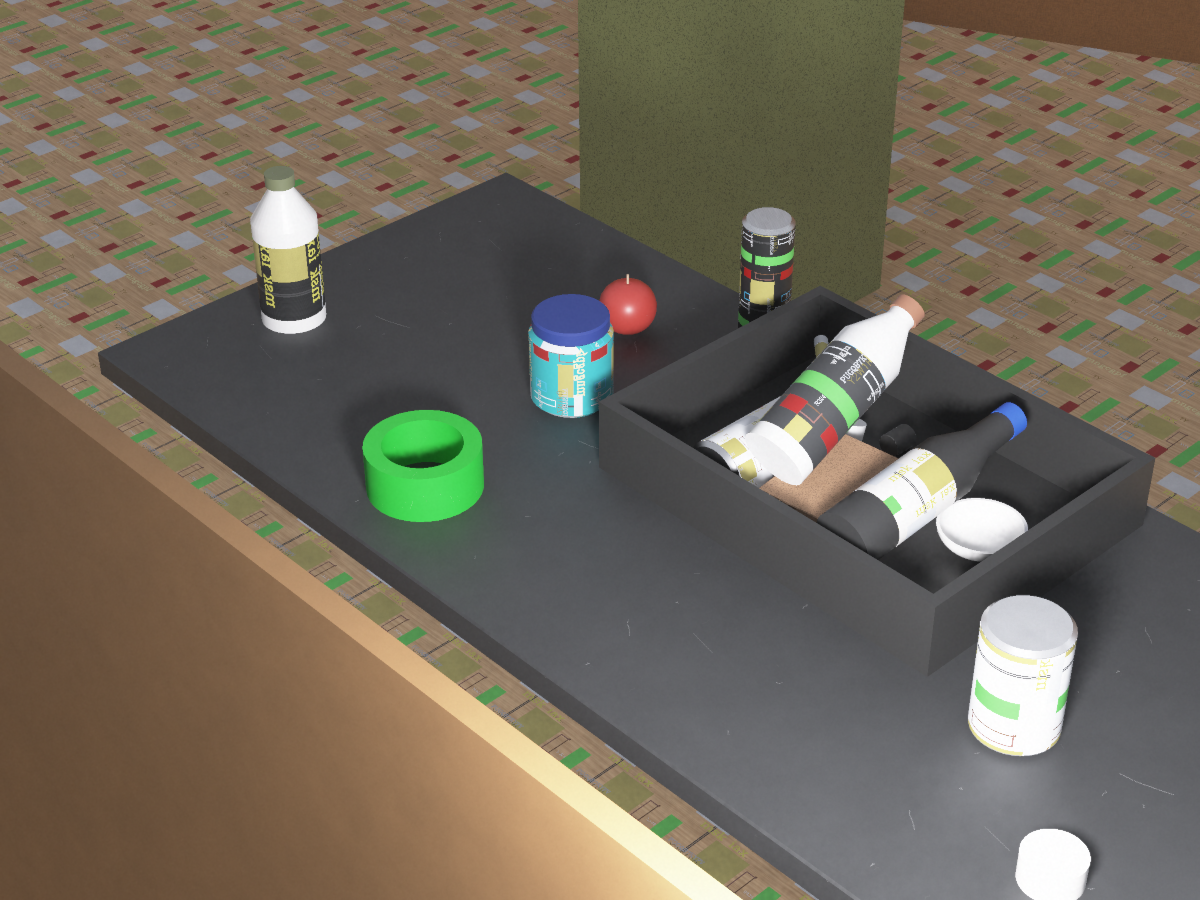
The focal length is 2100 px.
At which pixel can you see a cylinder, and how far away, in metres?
[1052, 865], 1.528 metres

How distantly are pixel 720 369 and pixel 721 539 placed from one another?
214 millimetres

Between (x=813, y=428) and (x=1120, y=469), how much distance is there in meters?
0.272

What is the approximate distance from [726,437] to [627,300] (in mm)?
284

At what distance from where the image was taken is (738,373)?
6.692 feet

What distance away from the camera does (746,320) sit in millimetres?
2131

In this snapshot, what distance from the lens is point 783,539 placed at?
5.914 ft

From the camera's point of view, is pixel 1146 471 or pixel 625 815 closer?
pixel 625 815

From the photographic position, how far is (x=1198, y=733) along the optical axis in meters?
1.676

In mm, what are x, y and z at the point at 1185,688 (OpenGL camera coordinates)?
(480, -195, -1719)

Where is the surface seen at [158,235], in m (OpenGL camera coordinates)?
(-0.883, 0.429, -4.198)

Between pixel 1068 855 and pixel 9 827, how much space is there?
43.23 inches

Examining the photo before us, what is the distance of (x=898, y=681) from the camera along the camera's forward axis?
5.669 feet

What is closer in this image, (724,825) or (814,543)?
(724,825)

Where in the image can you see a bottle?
[833,393]

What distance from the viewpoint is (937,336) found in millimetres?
3882

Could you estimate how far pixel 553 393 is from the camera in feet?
6.622

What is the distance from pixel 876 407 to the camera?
6.708 feet

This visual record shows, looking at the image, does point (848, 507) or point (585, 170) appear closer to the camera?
point (848, 507)
